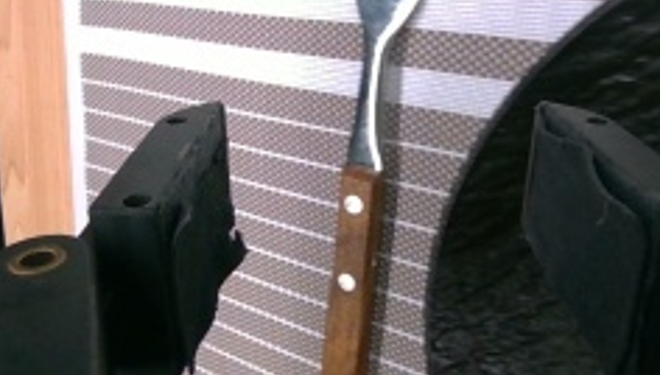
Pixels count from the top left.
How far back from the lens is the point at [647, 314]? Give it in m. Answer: 0.077 m
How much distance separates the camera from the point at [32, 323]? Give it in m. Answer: 0.065 m
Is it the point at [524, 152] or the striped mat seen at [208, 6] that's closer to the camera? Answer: The point at [524, 152]
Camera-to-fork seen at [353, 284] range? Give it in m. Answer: 0.198 m
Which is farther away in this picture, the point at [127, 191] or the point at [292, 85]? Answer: The point at [292, 85]
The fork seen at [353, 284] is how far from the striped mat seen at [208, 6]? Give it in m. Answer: 0.111 m
